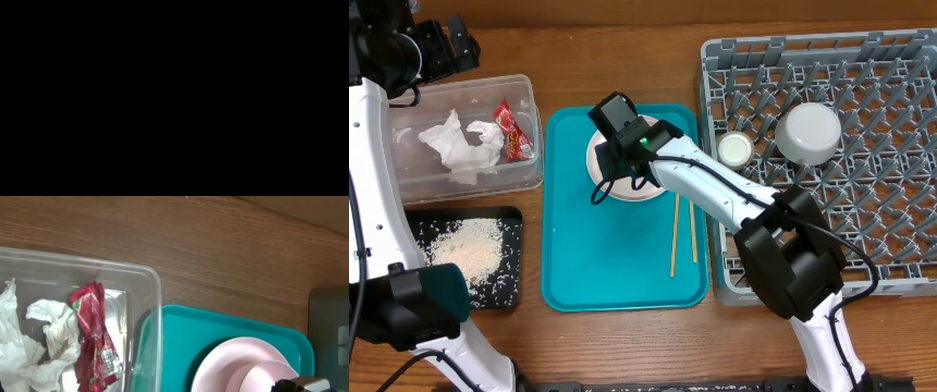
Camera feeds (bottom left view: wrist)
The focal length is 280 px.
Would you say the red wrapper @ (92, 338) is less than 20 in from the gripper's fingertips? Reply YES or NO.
YES
